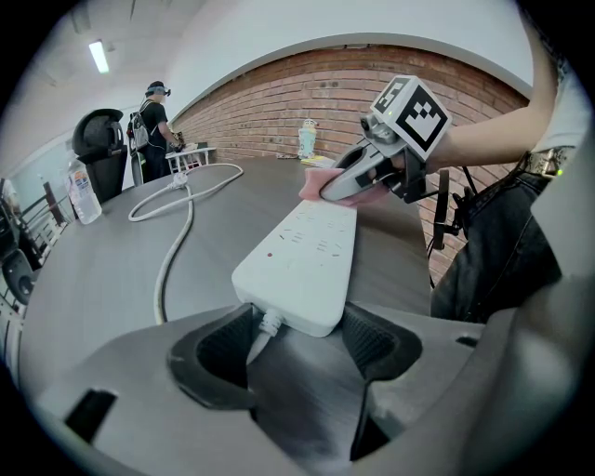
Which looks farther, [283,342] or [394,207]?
[394,207]

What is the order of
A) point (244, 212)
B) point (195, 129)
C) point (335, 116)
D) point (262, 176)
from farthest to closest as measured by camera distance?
point (195, 129), point (335, 116), point (262, 176), point (244, 212)

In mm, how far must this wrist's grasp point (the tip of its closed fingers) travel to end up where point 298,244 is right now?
52

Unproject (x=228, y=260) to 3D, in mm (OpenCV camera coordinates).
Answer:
(-78, 27, 146)

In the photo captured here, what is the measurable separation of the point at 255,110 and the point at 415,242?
1.361 m

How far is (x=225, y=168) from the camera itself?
1.569ft

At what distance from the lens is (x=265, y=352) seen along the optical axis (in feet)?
0.272

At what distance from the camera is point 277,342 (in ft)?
0.295

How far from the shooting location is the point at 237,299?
0.370 feet

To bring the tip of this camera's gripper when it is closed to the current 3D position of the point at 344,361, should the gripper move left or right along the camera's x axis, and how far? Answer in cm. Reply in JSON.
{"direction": "right", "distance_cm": 2.6}

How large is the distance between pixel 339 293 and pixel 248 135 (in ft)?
4.677

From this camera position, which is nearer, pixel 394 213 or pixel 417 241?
pixel 417 241

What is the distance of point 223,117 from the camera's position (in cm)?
113.8

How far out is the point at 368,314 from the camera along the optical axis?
0.220 ft

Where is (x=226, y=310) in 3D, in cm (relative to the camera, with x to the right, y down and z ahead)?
(-3.8, 3.9, 6.5)

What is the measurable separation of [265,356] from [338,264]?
3.63 inches

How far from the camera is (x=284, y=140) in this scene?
885 millimetres

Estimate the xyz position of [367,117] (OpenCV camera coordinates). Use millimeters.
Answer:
(90, -155, 140)

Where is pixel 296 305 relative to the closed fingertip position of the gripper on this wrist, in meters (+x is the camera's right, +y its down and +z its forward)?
(-0.009, -0.009, -0.024)

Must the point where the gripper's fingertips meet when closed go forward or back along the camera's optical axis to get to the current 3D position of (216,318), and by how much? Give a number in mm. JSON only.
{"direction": "back", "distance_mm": 57}

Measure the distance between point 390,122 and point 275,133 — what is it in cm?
104.5

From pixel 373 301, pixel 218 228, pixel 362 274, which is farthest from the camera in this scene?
pixel 218 228

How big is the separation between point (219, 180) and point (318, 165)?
0.447 meters

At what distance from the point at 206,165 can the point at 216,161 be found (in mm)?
1444

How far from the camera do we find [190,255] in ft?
0.472

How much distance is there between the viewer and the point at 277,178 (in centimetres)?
41.0

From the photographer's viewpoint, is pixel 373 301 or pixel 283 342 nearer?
pixel 283 342
